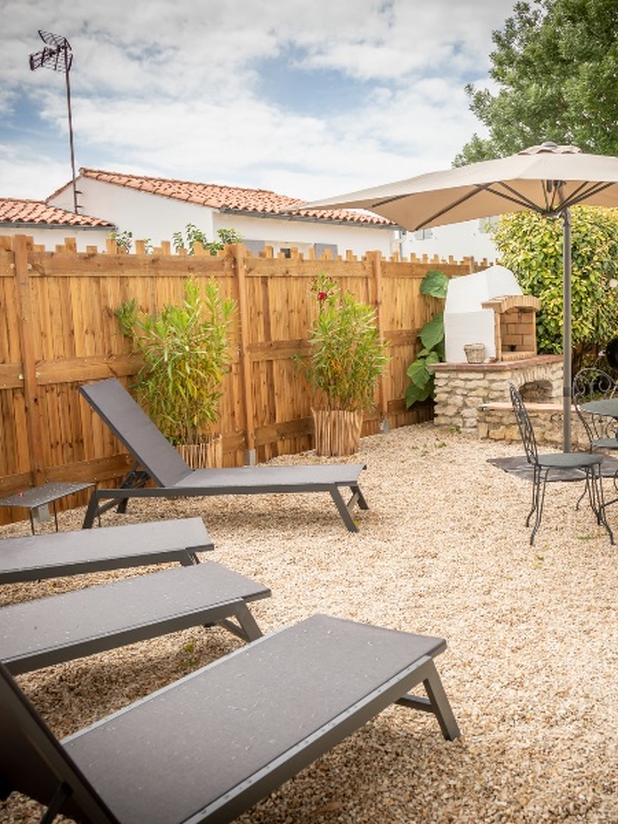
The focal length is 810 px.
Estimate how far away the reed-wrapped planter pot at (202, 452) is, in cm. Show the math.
Endpoints: (177, 450), (223, 450)
Physical span ~ 37.8 cm
Span in pixels = 223 - 177 = 46 px
Depth = focal length * physical span / span in pixels = 810 * 37.8 / 46 = 665.6 cm
